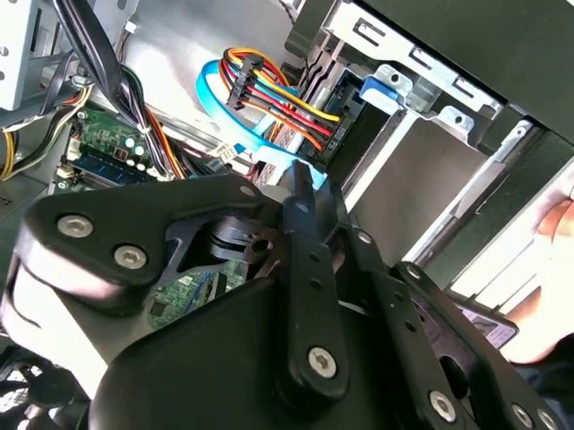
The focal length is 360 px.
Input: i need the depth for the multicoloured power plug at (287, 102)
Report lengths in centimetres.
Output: Somewhere near 15.9 centimetres.
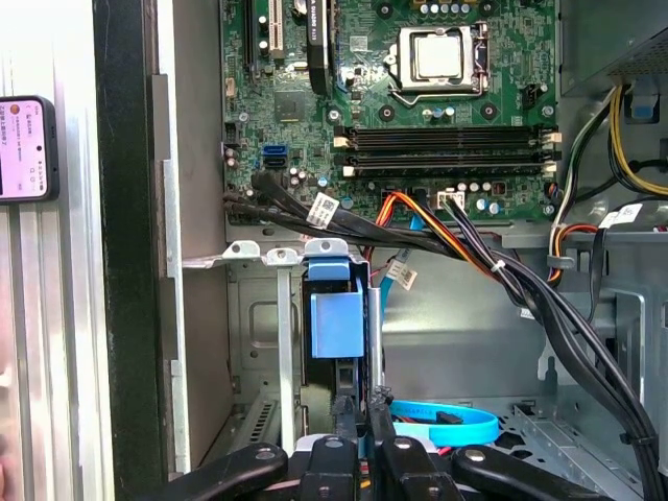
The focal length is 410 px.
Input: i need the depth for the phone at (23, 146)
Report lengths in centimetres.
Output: Somewhere near 30.9 centimetres.
